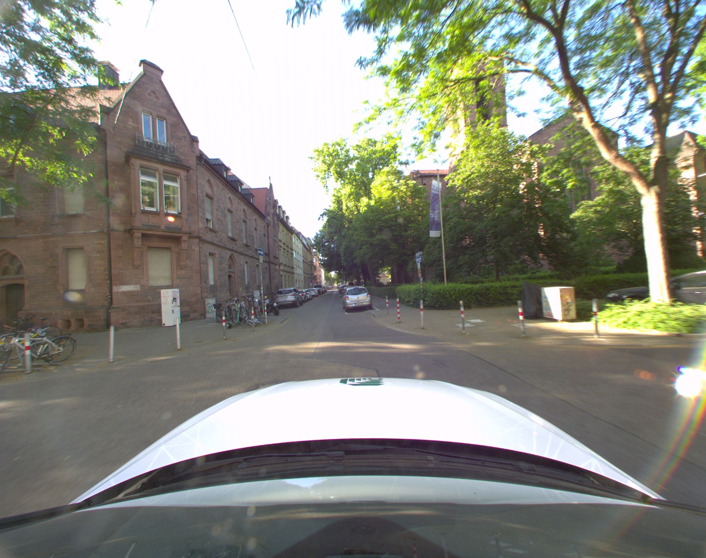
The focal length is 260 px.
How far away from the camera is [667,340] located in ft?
19.8

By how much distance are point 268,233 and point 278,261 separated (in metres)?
4.94

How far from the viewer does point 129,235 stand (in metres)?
12.7

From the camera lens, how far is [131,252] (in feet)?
41.9

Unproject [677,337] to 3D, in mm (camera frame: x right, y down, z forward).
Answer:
(7387, 1375, 6111)

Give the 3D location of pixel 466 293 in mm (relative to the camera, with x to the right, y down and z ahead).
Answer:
(5142, 765, 12564)

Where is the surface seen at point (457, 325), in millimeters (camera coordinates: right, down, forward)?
(3349, 1606, 8870)

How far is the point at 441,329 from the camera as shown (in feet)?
28.2

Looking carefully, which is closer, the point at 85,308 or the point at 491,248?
the point at 85,308

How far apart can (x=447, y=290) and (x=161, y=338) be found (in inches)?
471

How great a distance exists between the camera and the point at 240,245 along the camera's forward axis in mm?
21610

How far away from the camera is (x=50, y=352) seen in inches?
271

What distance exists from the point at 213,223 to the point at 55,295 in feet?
26.7

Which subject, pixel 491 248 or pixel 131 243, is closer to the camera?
pixel 131 243

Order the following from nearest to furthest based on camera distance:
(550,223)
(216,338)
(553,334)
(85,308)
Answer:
(553,334) → (216,338) → (85,308) → (550,223)

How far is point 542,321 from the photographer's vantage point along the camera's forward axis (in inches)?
340

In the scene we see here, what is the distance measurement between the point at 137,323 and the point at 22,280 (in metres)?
6.10

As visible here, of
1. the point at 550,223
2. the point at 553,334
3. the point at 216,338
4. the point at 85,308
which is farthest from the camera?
the point at 550,223

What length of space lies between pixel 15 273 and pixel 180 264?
24.3 ft

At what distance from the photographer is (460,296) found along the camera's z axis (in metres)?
12.6

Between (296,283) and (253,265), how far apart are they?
24088 mm

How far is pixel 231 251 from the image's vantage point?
19.9m

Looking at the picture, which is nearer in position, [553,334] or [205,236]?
[553,334]
